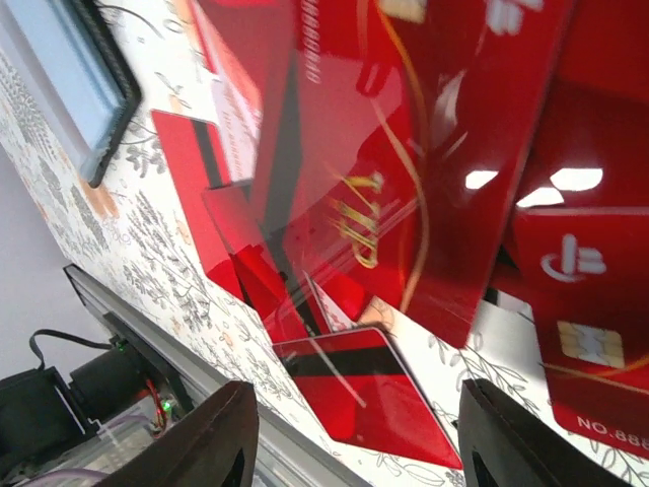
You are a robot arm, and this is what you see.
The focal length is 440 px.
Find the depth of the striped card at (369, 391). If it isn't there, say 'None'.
~0.152 metres
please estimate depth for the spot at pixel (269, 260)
~0.162 metres
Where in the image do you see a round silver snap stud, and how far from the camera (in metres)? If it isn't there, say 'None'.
None
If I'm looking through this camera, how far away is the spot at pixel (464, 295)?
~0.094 metres
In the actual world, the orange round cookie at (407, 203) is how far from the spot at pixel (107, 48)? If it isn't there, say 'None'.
None
